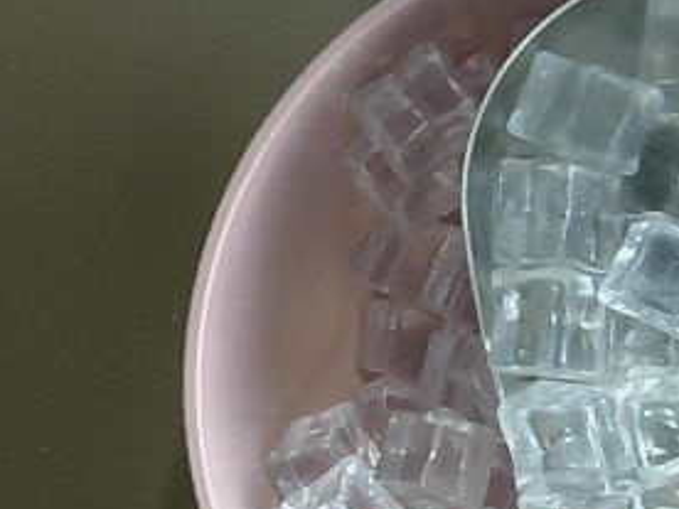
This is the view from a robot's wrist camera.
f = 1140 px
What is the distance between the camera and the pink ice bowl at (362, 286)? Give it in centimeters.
31.8 cm
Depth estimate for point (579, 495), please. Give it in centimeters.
25.2 cm
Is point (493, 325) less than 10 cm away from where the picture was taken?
No
